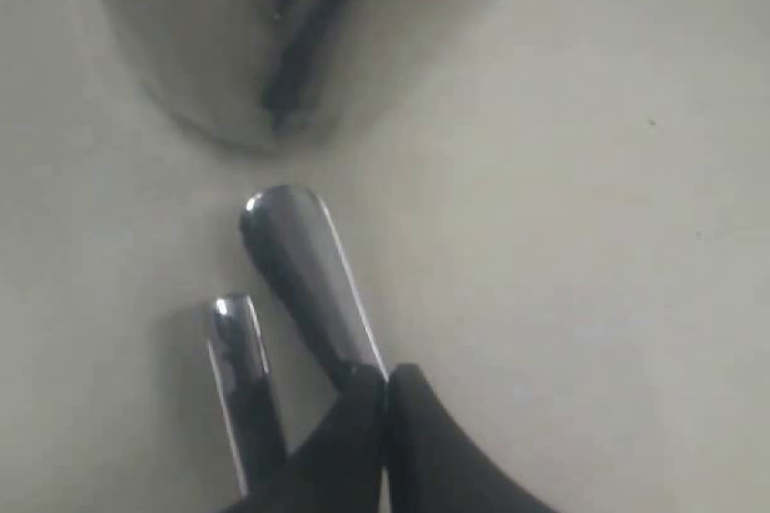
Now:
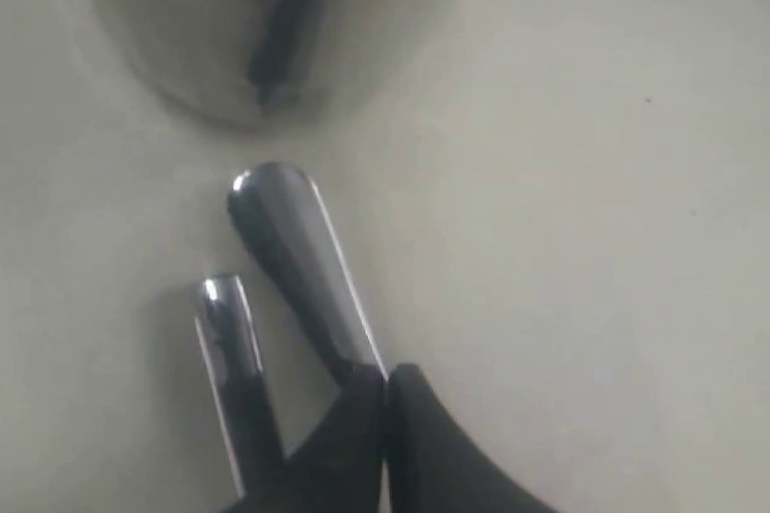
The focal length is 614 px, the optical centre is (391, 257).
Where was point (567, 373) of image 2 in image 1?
[571, 393]
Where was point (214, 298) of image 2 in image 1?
[225, 315]
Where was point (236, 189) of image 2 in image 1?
[248, 211]
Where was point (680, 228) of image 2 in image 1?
[684, 250]
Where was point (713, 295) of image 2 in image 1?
[716, 317]
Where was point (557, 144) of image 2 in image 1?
[562, 167]
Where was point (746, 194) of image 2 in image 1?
[750, 217]
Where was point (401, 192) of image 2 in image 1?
[408, 213]
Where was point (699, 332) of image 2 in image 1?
[702, 353]
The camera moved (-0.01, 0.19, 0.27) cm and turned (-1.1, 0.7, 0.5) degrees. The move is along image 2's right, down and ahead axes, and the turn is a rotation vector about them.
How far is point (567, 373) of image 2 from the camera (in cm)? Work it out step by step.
Match in image 1: (571, 393)
Lens distortion: small
Without the rotation = (571, 393) rotated by (1.1, -0.7, -0.5) degrees = (563, 379)
Disparity in y = 379 − 373 = 6 px, too small to triangulate
Estimated depth ≈ 15.3 cm
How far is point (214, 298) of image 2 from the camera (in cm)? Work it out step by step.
Match in image 1: (225, 315)
Lens distortion: small
Without the rotation = (225, 315) rotated by (1.1, -0.7, -0.5) degrees = (218, 305)
Disparity in y = 305 − 298 = 7 px, too small to triangulate
Estimated depth ≈ 12.8 cm
